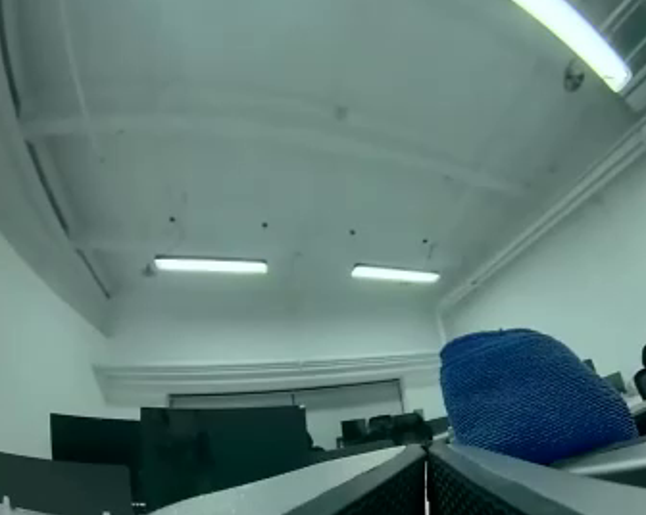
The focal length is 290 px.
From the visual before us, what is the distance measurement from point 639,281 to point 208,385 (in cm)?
530.3

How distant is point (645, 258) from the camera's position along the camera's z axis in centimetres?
161.6

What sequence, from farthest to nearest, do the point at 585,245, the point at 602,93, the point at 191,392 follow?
the point at 191,392 > the point at 585,245 > the point at 602,93

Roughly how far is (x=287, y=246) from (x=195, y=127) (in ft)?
6.10

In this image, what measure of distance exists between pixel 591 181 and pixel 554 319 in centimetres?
158.4

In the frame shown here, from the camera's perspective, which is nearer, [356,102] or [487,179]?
[356,102]

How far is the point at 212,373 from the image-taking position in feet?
12.00

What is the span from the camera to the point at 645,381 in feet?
2.83

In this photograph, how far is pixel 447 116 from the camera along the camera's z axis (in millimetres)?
2351

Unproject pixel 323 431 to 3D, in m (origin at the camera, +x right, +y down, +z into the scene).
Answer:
(-0.103, 2.480, 3.817)

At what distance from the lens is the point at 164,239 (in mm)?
3616

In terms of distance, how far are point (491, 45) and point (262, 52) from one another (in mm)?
1705

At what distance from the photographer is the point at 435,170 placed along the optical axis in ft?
8.96

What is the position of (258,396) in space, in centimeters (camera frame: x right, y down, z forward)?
(-100.0, 194.0, 399.1)

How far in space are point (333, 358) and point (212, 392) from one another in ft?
5.91

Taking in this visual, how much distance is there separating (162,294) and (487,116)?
462.1 centimetres

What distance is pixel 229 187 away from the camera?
10.017 ft

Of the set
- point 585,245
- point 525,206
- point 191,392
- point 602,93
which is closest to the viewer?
point 602,93

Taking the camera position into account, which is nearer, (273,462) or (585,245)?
(273,462)

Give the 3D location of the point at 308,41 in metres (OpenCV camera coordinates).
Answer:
(-0.188, -1.557, 1.969)

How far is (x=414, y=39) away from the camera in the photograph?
1.88m

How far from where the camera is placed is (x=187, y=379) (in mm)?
3763

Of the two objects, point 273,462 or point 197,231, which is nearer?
point 273,462
